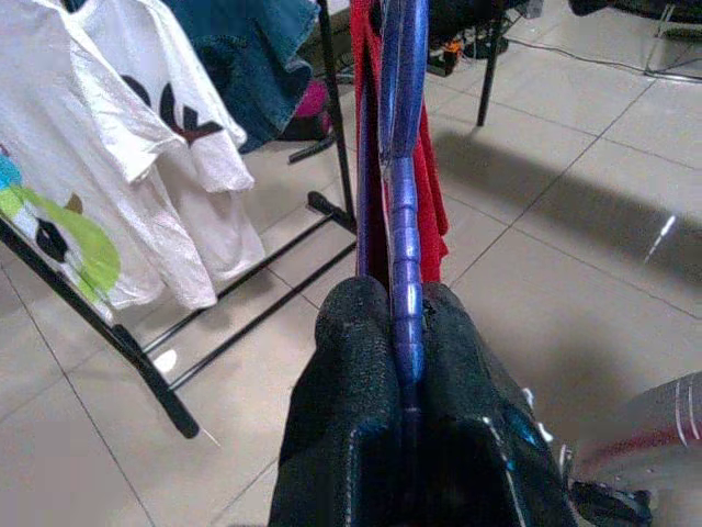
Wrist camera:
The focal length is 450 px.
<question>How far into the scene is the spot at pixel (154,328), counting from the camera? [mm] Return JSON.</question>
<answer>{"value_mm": 1091}</answer>
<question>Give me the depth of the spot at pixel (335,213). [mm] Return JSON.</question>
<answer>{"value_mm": 1286}</answer>
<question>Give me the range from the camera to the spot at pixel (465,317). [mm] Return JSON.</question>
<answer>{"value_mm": 78}</answer>
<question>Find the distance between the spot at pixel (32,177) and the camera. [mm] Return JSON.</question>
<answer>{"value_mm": 661}</answer>
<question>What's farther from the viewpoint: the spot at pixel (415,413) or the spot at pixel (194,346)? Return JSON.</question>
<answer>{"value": "spot at pixel (194,346)"}</answer>
